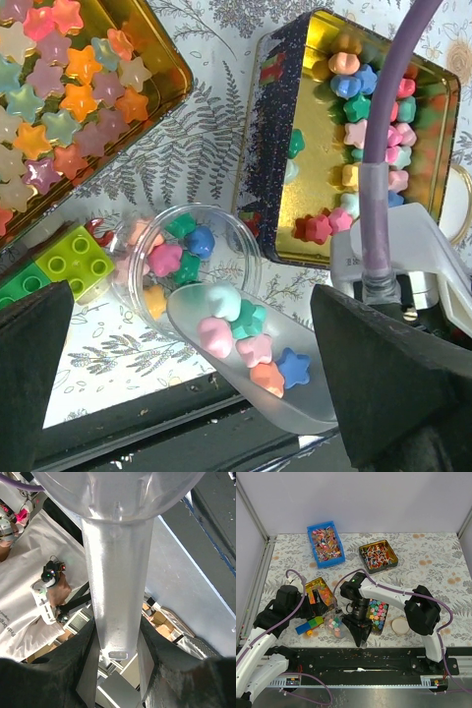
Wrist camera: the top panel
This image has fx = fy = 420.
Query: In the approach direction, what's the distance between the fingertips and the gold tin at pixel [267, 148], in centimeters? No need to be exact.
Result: 15 centimeters
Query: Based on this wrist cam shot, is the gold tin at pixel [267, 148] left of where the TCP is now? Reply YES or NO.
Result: NO
